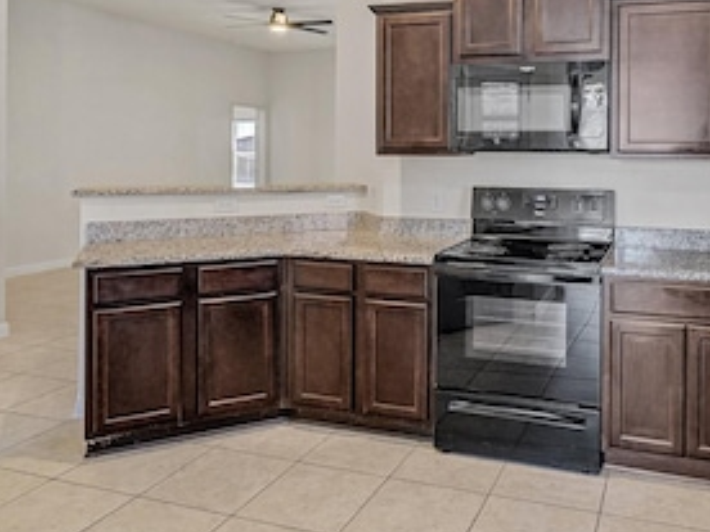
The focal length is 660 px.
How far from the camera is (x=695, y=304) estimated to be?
2.61 m

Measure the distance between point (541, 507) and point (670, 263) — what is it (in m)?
1.17

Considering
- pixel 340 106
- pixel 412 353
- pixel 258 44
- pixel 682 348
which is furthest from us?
pixel 258 44

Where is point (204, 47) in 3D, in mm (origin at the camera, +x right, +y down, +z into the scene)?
(-1935, -2989, 9001)

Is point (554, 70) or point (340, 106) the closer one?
point (554, 70)

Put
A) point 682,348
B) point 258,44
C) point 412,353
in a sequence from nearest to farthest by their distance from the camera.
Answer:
point 682,348, point 412,353, point 258,44

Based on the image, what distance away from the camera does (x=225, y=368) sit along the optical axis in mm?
3478

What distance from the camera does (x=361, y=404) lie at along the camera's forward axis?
3418 millimetres

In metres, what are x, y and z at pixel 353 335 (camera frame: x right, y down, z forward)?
(0.03, 0.31, 3.38)

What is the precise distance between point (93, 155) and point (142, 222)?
4.59 meters

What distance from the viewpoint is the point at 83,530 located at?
282 centimetres

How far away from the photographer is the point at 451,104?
126 inches

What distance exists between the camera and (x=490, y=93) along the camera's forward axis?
3134 millimetres

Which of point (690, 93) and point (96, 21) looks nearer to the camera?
point (690, 93)

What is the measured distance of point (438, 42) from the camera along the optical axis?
331cm

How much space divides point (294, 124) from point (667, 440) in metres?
8.35

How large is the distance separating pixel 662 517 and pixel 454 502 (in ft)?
2.65

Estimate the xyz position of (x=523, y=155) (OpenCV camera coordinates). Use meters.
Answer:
(0.94, -0.61, 3.47)

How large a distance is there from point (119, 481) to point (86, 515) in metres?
0.25

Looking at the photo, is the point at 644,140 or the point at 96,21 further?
the point at 96,21

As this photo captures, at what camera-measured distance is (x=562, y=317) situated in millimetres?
2836

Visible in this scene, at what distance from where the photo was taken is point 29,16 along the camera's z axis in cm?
692

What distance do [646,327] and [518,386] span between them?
63 centimetres
